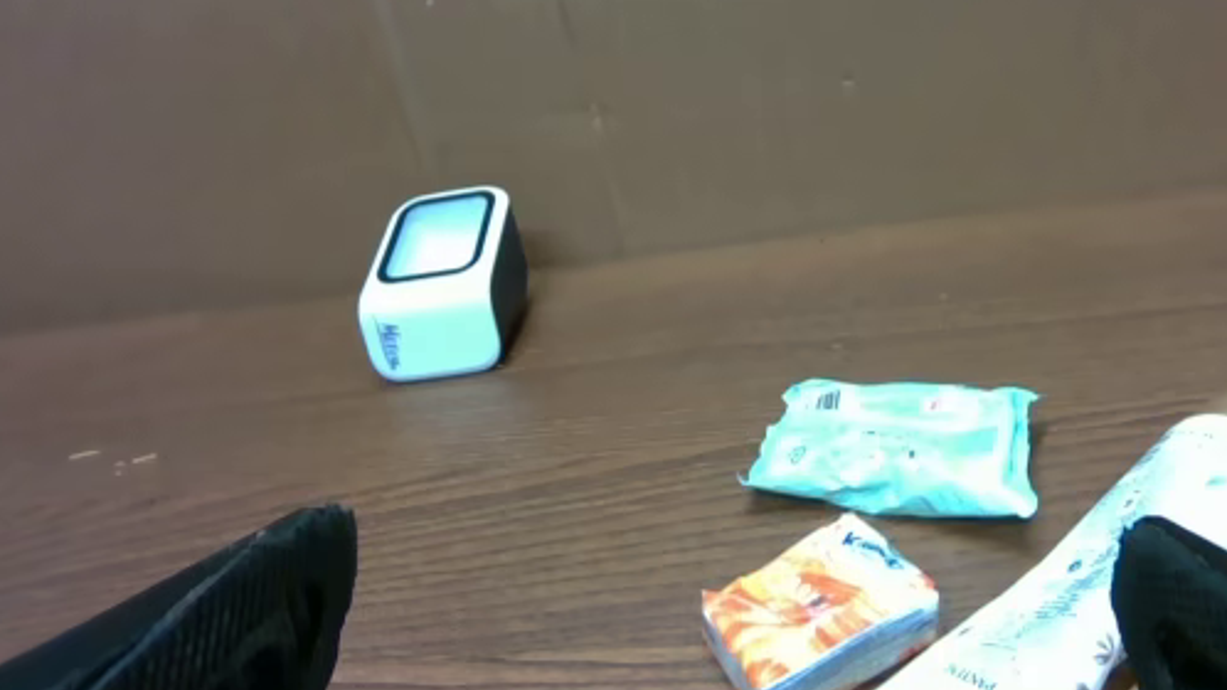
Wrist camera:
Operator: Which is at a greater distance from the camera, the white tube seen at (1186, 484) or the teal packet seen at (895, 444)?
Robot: the teal packet
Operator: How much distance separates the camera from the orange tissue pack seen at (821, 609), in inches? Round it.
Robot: 11 in
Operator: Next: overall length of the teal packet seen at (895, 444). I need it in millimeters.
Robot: 120 mm
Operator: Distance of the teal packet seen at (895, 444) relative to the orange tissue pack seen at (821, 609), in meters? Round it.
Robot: 0.10 m
